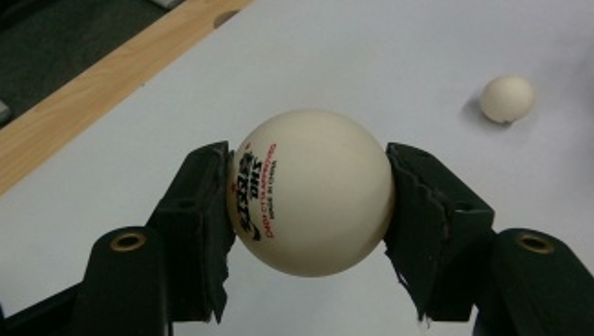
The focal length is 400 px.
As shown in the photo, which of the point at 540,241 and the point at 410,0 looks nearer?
the point at 540,241

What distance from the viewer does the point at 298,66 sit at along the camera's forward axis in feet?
1.322

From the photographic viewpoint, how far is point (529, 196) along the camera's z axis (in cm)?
31.4

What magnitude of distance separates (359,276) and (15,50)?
5.605 ft

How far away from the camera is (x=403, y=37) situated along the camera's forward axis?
42.5 cm

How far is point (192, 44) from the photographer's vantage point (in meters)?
0.461

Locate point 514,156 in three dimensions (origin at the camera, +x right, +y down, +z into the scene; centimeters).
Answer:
(17.7, -1.0, 33.5)

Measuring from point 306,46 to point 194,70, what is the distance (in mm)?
120

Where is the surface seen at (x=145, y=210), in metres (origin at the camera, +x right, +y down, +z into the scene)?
(-0.121, 0.034, 0.308)

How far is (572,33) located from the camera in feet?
1.383

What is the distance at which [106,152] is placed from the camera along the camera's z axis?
0.343 m

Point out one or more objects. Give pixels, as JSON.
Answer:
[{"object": "printed ball", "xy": [307, 192]}]

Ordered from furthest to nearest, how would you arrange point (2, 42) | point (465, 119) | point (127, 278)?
point (2, 42) > point (465, 119) > point (127, 278)

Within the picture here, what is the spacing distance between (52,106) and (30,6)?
1.621 meters

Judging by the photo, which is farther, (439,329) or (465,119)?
(465,119)

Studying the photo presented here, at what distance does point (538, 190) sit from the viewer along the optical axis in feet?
1.039

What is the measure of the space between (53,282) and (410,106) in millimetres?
324

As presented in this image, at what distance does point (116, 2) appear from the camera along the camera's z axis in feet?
5.269
